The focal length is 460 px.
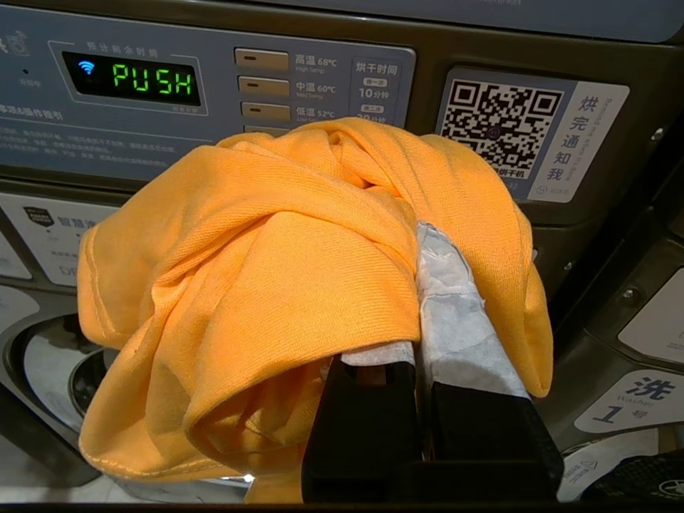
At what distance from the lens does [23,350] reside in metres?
0.55

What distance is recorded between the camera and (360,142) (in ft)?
0.49

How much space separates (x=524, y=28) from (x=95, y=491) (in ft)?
4.15

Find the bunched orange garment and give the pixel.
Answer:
(278, 286)

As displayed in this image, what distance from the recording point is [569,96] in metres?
0.25

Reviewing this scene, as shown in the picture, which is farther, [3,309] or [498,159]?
[3,309]

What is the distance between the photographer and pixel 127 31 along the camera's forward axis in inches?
9.15

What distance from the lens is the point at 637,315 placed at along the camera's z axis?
37.5cm

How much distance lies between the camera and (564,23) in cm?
21.6

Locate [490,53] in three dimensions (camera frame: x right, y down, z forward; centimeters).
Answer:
(7.5, -10.2, 23.0)

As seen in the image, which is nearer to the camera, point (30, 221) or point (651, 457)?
point (30, 221)

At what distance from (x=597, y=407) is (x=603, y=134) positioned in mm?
330

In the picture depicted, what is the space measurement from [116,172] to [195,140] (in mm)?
65

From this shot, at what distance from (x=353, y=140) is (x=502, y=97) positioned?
0.14 m

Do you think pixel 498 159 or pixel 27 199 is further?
pixel 27 199

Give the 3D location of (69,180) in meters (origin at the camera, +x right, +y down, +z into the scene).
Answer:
(-0.180, -0.050, 0.316)

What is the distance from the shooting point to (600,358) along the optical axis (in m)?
0.43

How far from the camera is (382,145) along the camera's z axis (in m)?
0.15
